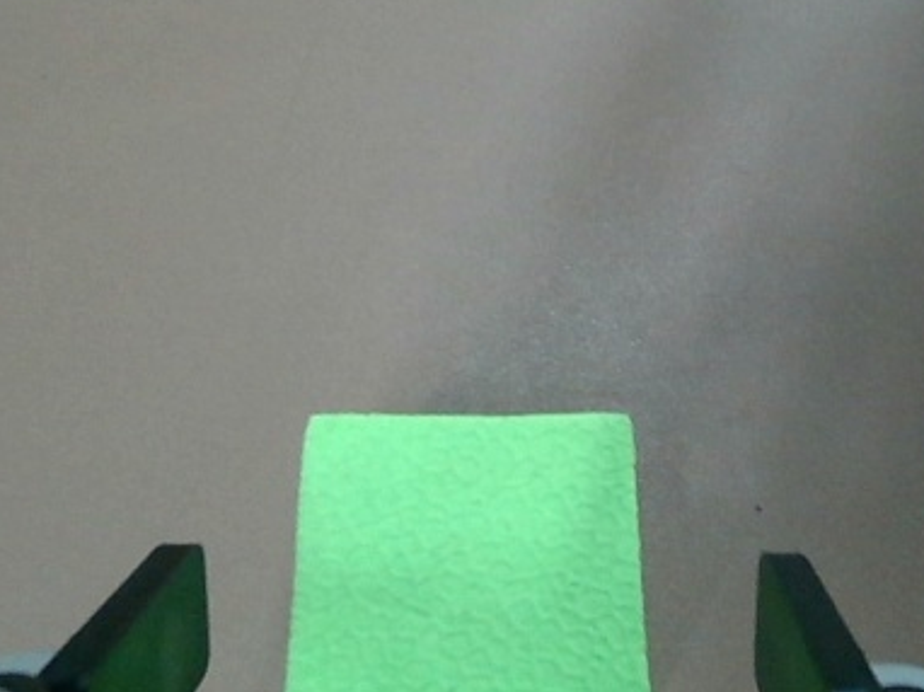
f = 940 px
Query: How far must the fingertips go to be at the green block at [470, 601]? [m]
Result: I'd put it at 0.010 metres.
